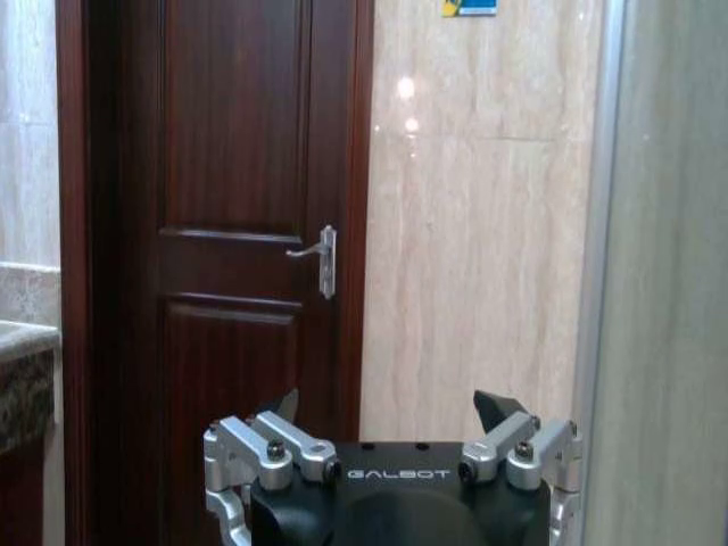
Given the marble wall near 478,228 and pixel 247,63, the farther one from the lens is pixel 247,63.
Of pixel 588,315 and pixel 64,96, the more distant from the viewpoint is pixel 64,96.
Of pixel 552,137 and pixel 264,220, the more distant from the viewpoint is pixel 264,220.
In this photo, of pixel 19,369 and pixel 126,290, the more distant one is pixel 126,290.
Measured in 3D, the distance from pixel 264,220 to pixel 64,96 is 54.5 cm.
